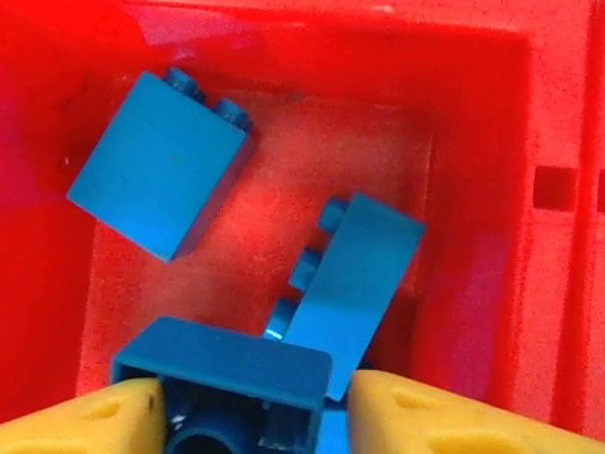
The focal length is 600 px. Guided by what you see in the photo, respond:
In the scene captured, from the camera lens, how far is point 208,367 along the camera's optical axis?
0.091 metres

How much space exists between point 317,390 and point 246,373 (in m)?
0.011

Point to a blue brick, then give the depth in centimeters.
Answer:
(236, 398), 9.5 centimeters

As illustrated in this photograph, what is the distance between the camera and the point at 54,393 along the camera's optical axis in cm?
16.8

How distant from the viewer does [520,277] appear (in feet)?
0.338

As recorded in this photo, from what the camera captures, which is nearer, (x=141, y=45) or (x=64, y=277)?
(x=141, y=45)

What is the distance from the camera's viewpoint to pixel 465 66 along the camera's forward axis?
12.0 centimetres

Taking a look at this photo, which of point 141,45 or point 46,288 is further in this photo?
point 46,288

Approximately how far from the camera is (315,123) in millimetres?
177

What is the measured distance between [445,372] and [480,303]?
27mm

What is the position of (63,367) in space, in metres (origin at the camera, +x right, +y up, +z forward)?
(-0.069, -0.041, 0.171)

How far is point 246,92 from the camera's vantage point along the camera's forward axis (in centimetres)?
17.6

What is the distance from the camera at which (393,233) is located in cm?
14.7

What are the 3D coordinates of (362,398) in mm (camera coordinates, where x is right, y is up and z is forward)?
(8, -24, 86)

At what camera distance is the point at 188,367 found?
0.090m

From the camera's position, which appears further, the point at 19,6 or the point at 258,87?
the point at 258,87

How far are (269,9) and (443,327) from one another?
84mm
